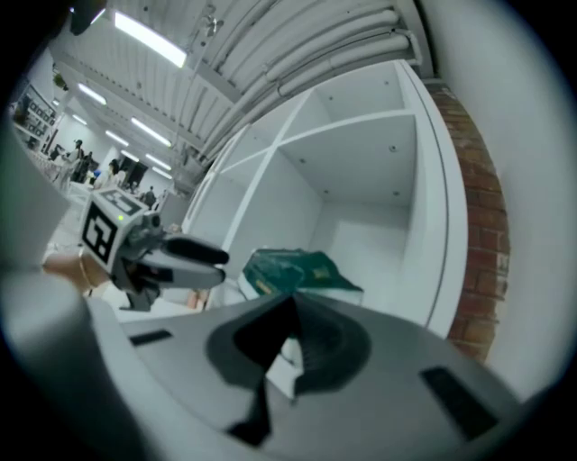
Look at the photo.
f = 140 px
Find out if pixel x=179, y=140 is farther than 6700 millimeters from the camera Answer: no
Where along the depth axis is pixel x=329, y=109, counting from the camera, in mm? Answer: roughly 381 millimeters
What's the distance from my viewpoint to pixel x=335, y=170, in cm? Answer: roughly 27.6 centimeters
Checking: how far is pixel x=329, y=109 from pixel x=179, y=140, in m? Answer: roughly 4.376 meters
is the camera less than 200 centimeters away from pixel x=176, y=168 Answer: no
